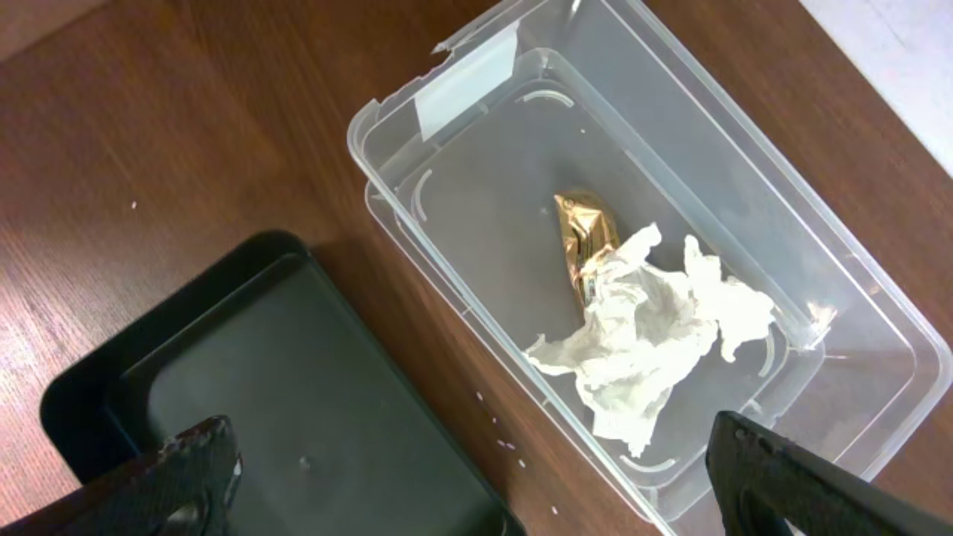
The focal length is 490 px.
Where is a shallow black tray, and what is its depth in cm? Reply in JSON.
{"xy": [253, 349], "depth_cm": 33.6}
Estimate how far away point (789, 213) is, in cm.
29.4
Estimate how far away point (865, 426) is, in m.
0.270
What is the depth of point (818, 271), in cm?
30.7
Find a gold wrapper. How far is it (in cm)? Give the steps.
Location: (587, 224)
Opposite edges: (564, 251), (618, 241)
Span in the image = sqrt((618 - 564)**2 + (251 - 241)**2) = 55 px
Actual span ~ 3.9 cm
Depth = focal length * actual span / span in the image = 490 * 3.9 / 55 = 34.7 cm
